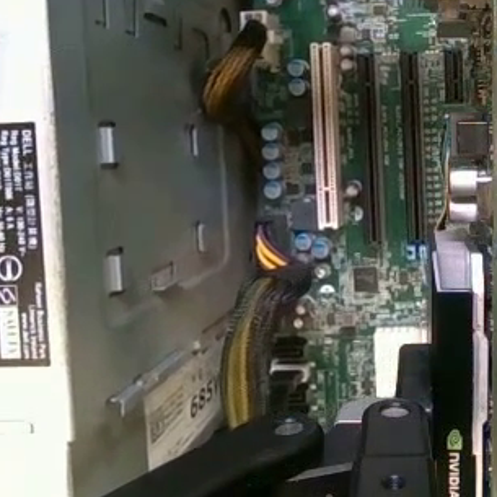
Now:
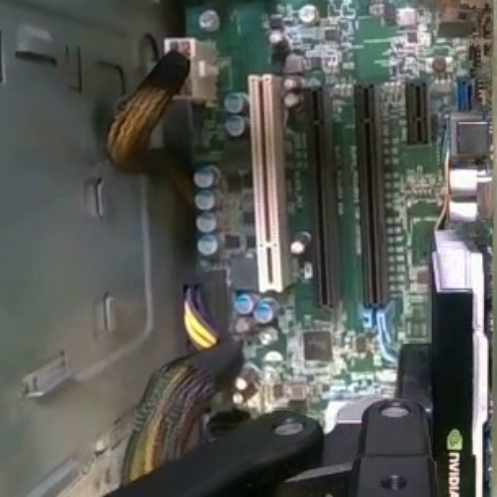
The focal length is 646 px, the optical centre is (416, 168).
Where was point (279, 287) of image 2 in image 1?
[335, 225]
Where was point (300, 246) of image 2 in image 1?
[354, 191]
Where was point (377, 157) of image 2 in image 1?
[419, 114]
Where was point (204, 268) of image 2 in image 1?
[267, 211]
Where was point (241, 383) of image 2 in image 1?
[301, 310]
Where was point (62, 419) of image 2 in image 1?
[173, 316]
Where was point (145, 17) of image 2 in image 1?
out of view
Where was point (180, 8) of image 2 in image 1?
out of view
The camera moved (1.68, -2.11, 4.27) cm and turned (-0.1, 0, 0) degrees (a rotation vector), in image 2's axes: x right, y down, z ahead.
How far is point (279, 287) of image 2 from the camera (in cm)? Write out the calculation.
In image 1: (335, 225)
Lens distortion: small
With the camera's turn undone = (335, 225) rotated by (0.1, 0, 0) degrees = (335, 224)
Parallax in y = 224 − 287 = -63 px
Pixels from centre = 224 − 168 = 56 px
Depth = (focal length × move down − pixels from centre × move ahead) ÷ parallax = (646 × (-2.11) − 56 × 4.27) ÷ (-63) = (-1363.06 − 239.12) ÷ (-63) = -1602.18 ÷ (-63) = 25.4 cm
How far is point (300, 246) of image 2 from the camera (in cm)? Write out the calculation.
In image 1: (354, 191)
Lens distortion: small
With the camera's turn undone = (354, 191) rotated by (0.1, 0, 0) degrees = (354, 190)
Parallax in y = 190 − 246 = -56 px
Pixels from centre = 190 − 168 = 22 px
Depth = (focal length × move down − pixels from centre × move ahead) ÷ parallax = (646 × (-2.11) − 22 × 4.27) ÷ (-56) = (-1363.06 − 93.94) ÷ (-56) = -1457 ÷ (-56) = 26.0 cm
